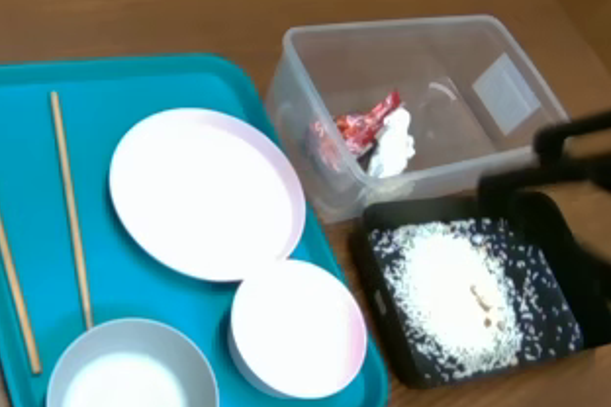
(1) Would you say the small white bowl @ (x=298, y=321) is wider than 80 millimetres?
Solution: yes
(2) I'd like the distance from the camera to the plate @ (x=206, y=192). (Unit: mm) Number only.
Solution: 600
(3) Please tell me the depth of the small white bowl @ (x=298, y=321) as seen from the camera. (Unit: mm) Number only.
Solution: 552
